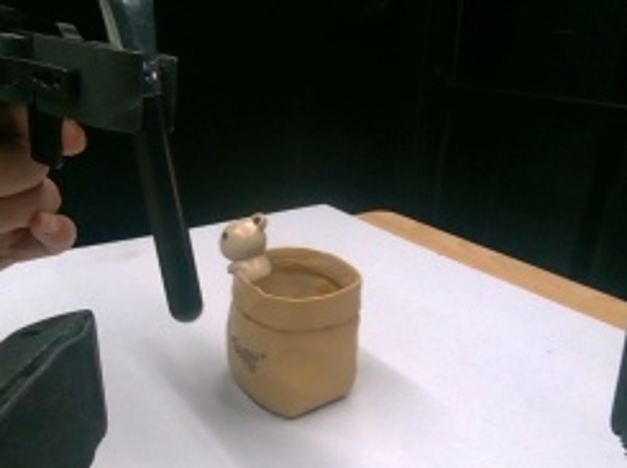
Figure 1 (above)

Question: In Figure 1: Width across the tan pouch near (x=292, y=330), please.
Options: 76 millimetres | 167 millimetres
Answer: 76 millimetres

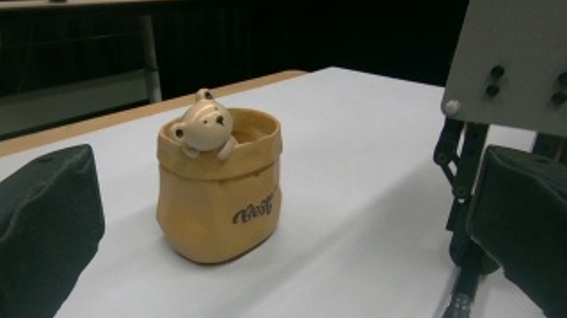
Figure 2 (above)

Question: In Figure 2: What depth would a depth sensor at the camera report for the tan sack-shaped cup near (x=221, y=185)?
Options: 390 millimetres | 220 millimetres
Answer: 220 millimetres

